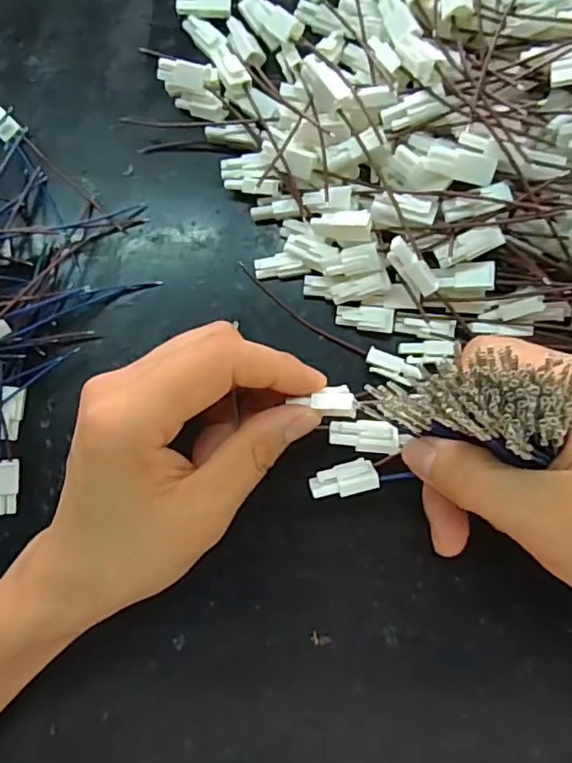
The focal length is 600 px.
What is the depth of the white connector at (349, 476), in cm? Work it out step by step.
Edges: (309, 489), (377, 471)
Real size ≈ 2.6 cm
Size in pixels = sqrt((377 - 309)^2 + (489 - 471)^2) = 70 px
Distance = focal length * real size / size in pixels = 600 * 2.6 / 70 = 22.3 cm
